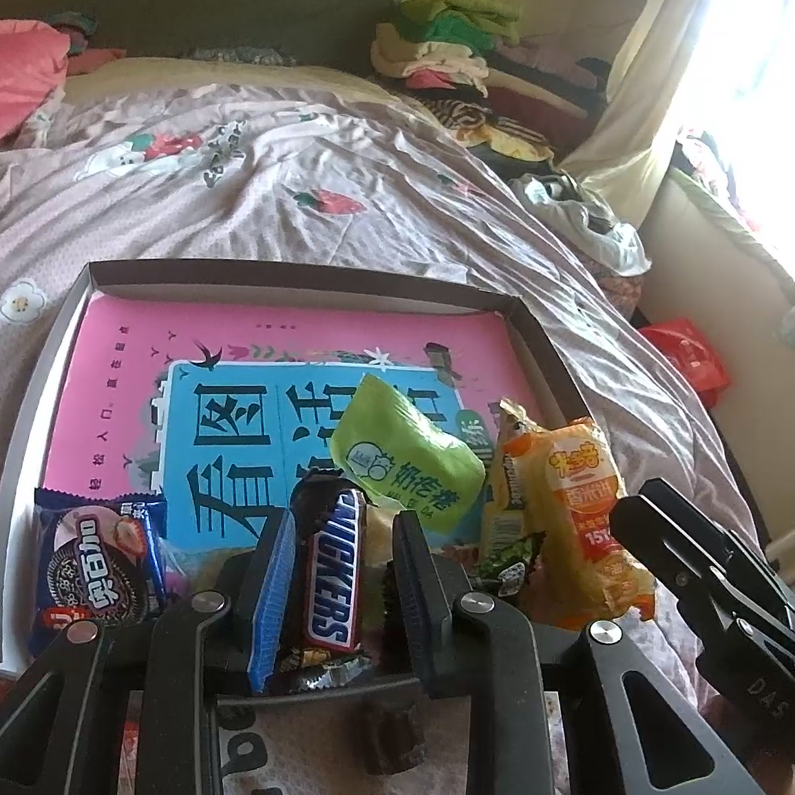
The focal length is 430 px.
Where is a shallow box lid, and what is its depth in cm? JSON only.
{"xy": [33, 382], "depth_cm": 15.9}
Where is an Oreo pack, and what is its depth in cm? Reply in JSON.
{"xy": [98, 567], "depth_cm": 12.7}
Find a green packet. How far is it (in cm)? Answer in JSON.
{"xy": [403, 456], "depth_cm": 16.3}
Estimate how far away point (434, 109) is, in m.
1.183
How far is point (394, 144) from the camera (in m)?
0.586
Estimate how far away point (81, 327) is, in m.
0.207
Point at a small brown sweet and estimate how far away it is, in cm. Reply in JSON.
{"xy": [391, 743], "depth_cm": 12.4}
